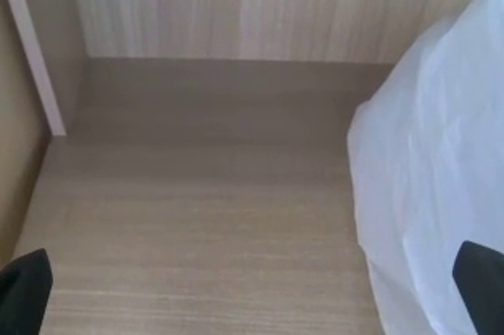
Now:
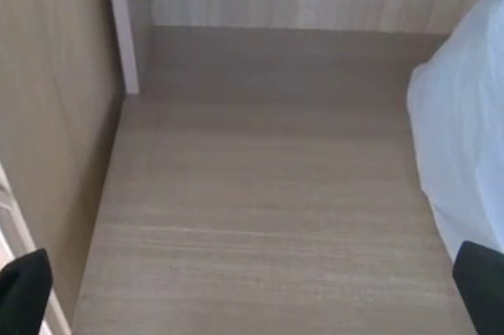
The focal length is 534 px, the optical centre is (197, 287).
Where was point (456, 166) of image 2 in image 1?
[389, 225]
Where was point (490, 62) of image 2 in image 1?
[420, 114]
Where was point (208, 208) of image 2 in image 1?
[127, 267]
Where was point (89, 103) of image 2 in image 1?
[1, 153]
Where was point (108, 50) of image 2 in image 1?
[26, 93]
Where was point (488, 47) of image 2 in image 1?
[419, 97]
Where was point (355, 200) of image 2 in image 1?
[286, 256]
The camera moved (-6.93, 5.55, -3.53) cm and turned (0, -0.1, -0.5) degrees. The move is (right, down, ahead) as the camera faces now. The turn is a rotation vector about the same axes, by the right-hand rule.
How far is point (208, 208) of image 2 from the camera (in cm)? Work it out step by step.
Match in image 1: (127, 267)
Lens distortion: small
Corrected for the turn = (127, 267) rotated by (0, 0.1, 0.5) degrees = (128, 266)
Parallax in x = 128 − 208 = -80 px
Pixels from centre = 128 − 197 = -69 px
Depth = (focal length × move right − pixels from centre × move ahead) / parallax = (534 × (-6.93) − (-69) × (-3.53)) / (-80) = (-3700.62 − 243.57) / (-80) = -3944.19 / (-80) = 49.3 cm
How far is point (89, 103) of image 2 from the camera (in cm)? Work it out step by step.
Match in image 1: (1, 153)
Lens distortion: small
Corrected for the turn = (1, 153) rotated by (0, 0.1, 0.5) degrees = (3, 151)
Parallax in x = 3 − 89 = -86 px
Pixels from centre = 3 − 197 = -194 px
Depth = (focal length × move right − pixels from centre × move ahead) / parallax = (534 × (-6.93) − (-194) × (-3.53)) / (-86) = (-3700.62 − 684.82) / (-86) = -4385.44 / (-86) = 51.0 cm
